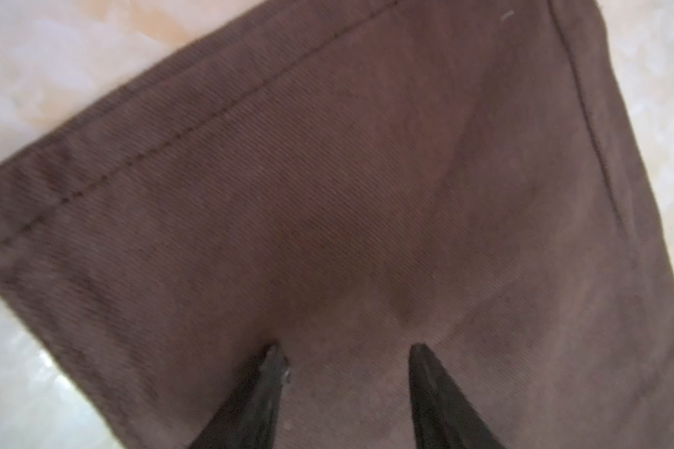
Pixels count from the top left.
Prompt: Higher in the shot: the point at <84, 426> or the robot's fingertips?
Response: the robot's fingertips

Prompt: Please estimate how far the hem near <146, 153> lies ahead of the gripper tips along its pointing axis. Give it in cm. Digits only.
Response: 1.6

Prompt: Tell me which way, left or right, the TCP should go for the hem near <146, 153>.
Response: left

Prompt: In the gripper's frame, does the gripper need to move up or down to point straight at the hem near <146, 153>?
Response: up

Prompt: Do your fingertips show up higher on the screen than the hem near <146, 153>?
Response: no

